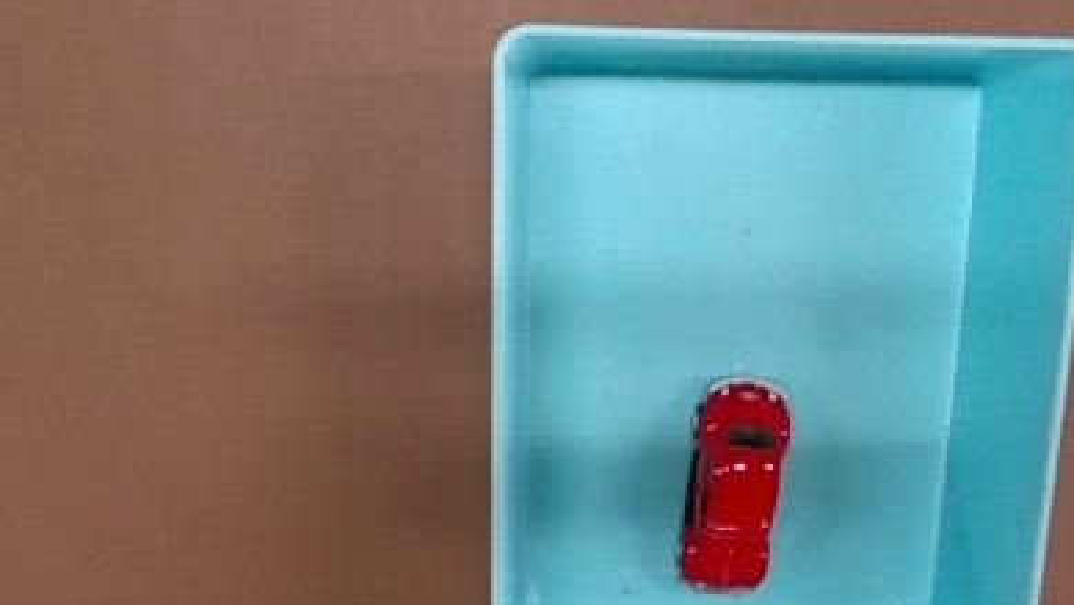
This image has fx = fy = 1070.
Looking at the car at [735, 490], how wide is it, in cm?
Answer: Best guess: 4.1 cm.
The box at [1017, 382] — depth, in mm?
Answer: I'd estimate 477 mm.
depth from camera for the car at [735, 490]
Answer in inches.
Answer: Depth: 19.7 in.
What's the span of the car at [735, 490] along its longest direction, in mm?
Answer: Somewhere around 102 mm.
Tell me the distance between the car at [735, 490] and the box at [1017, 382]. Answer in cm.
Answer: Straight line: 13.5 cm.
